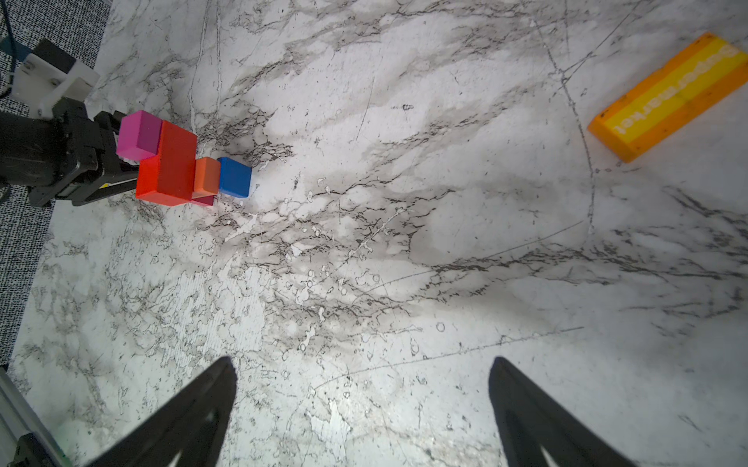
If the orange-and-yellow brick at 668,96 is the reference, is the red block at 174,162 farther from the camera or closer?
farther
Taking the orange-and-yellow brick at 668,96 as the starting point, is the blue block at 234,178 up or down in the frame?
down
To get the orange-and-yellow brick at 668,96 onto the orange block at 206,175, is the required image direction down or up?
down
